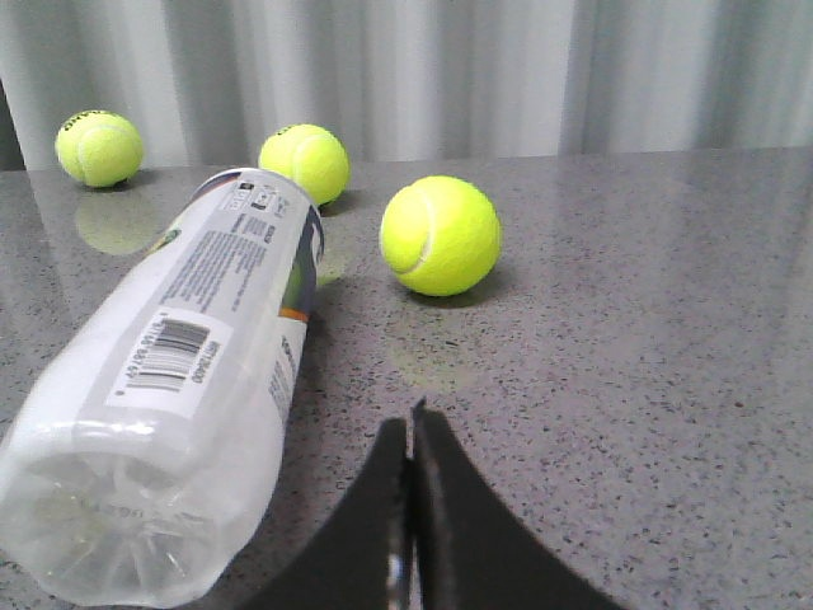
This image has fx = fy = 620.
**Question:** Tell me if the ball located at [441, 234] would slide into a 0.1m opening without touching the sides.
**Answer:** Yes.

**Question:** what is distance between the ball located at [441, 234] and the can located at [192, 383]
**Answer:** 0.173m.

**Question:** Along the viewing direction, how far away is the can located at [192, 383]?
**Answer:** 0.174m.

